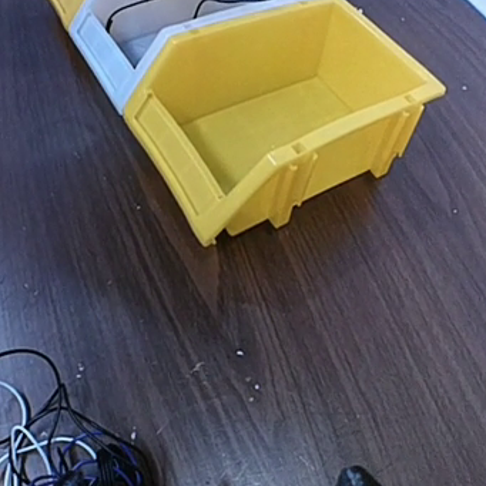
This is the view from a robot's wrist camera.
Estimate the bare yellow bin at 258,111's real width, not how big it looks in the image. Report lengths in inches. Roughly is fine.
5 in
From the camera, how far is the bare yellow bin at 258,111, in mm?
361 mm
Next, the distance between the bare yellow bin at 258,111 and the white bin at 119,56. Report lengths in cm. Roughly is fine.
11 cm
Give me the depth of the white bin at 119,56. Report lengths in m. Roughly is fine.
0.33 m
